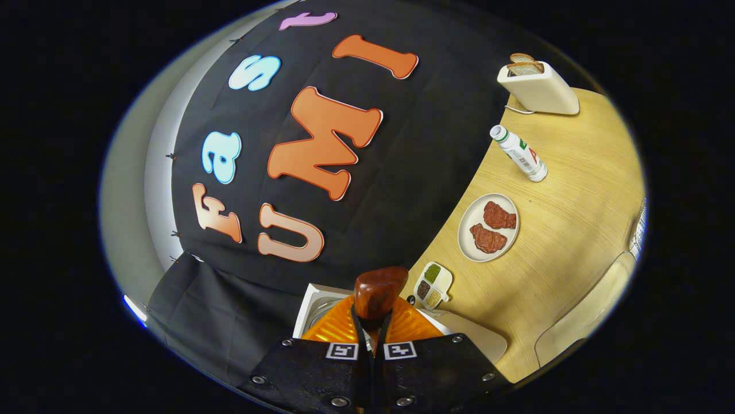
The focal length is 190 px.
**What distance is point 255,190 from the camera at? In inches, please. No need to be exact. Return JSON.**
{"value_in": 23}

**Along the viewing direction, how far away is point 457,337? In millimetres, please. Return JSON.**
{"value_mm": 61}

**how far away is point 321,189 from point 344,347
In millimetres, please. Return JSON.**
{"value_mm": 596}

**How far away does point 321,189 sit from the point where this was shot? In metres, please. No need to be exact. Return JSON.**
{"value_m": 0.62}

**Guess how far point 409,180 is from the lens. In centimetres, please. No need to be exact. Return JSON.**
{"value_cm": 62}

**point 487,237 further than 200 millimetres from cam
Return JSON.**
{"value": true}

